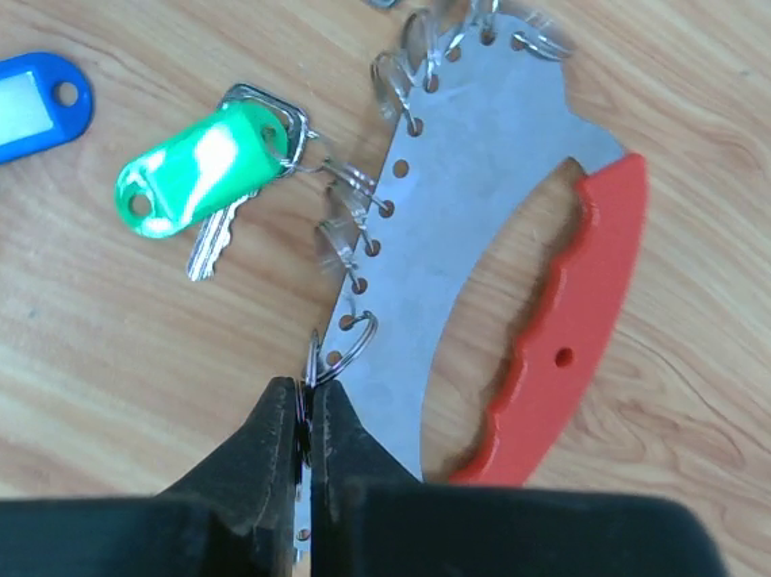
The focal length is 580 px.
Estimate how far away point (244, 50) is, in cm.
14.9
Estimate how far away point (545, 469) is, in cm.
19.1
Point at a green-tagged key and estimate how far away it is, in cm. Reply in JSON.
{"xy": [202, 169], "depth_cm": 14.9}
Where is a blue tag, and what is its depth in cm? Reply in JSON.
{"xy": [7, 108], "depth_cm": 14.2}
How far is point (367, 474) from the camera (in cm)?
8.5
